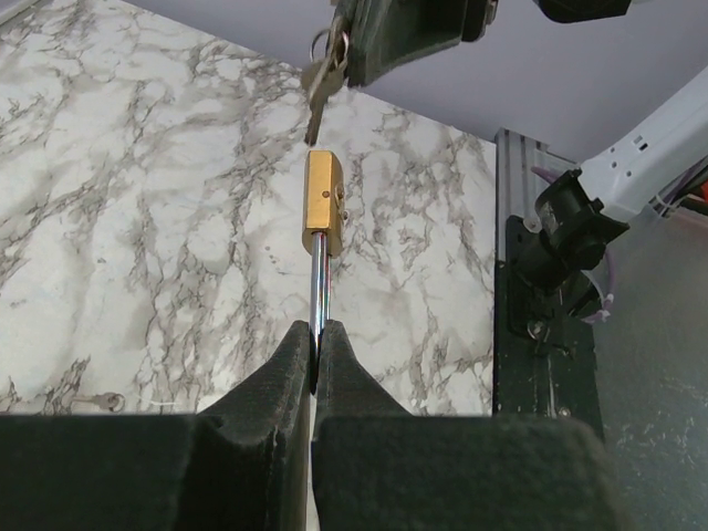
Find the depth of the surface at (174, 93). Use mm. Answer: Roughly 638 mm
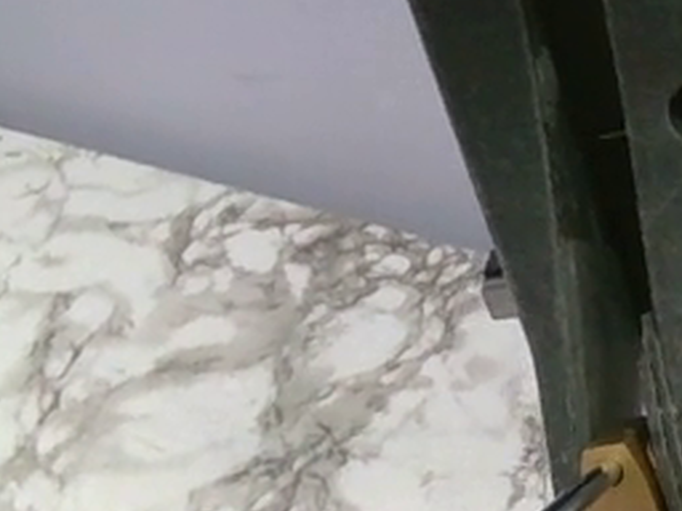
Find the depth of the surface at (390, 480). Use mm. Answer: Roughly 651 mm
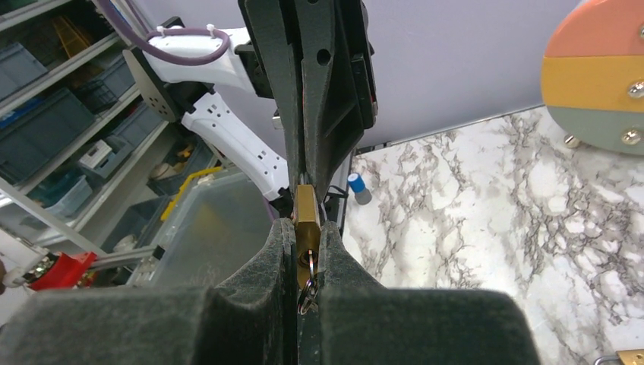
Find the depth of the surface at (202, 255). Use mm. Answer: Roughly 779 mm
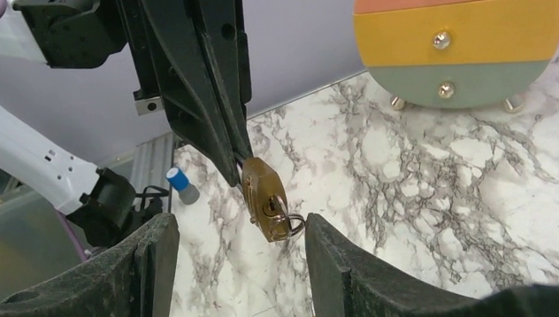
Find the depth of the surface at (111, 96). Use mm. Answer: Roughly 738 mm
